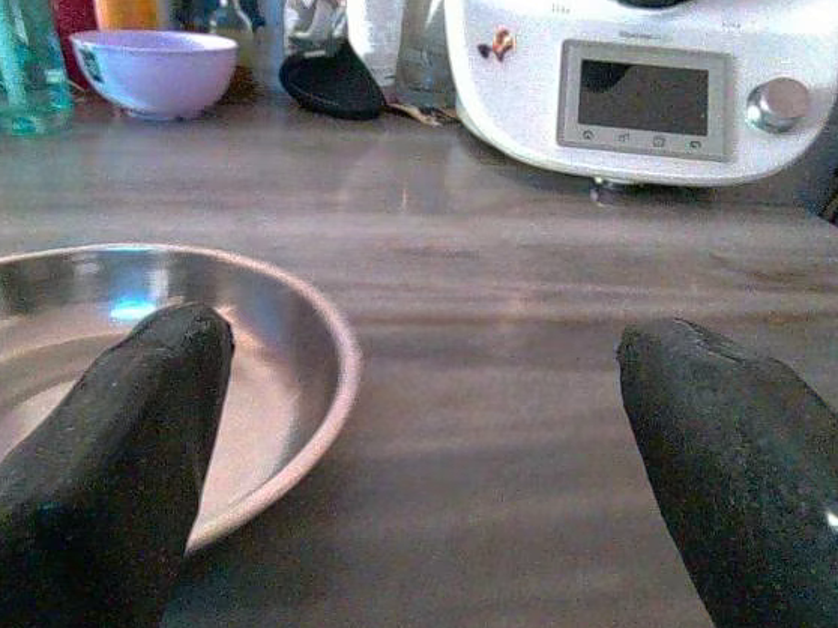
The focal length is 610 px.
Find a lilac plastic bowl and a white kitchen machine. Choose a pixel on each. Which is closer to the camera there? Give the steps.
Lilac plastic bowl: at (140, 63), depth: about 48.2 cm
White kitchen machine: at (678, 78), depth: about 42.6 cm
Comparison: 42.6 < 48.2
Closer to the camera: white kitchen machine
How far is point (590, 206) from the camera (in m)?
0.416
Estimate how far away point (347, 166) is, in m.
0.458
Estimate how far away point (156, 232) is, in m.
0.323
